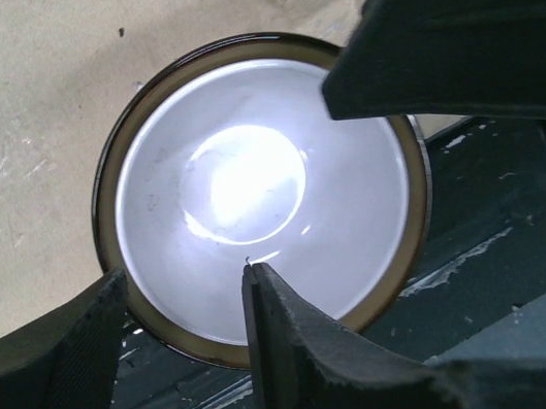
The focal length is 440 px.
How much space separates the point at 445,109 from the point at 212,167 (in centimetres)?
10.9

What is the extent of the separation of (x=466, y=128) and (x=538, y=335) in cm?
13.8

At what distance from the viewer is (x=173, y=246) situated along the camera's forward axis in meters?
0.184

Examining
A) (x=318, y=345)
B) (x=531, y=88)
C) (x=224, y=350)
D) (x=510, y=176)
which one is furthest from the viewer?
(x=510, y=176)

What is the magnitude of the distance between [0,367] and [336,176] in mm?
151

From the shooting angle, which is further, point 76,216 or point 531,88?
point 76,216

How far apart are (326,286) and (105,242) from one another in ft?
0.308

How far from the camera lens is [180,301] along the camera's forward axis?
172 millimetres

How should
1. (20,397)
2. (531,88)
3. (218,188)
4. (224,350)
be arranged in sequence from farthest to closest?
(218,188), (224,350), (531,88), (20,397)

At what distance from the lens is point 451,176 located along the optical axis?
0.252 metres

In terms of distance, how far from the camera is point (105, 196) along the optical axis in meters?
0.149

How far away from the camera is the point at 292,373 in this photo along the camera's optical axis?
0.269 ft

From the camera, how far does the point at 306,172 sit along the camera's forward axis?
203 millimetres

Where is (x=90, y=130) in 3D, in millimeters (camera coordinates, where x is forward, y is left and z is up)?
(202, 87, 36)

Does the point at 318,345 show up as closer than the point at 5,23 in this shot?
Yes

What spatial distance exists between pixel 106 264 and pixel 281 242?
85 mm

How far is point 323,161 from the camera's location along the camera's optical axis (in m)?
0.194

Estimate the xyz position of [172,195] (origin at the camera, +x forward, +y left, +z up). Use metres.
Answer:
(0.192, 0.044, 0.004)

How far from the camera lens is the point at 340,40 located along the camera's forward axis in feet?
0.726

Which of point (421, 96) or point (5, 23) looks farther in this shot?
point (5, 23)

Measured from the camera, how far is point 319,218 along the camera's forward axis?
20.4 centimetres

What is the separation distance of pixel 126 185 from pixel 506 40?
0.116 metres

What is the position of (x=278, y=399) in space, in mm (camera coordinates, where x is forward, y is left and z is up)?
(101, -1, -44)
